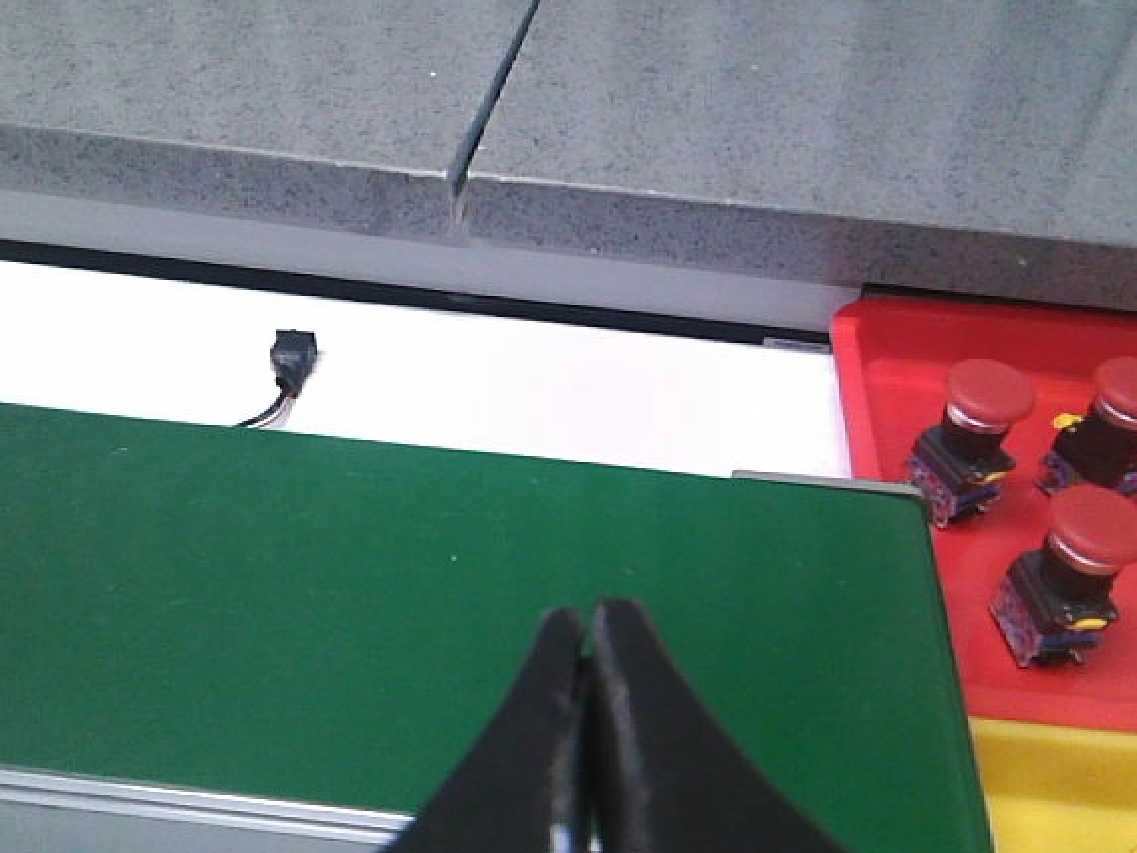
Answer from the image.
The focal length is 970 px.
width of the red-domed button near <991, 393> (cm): 3.5
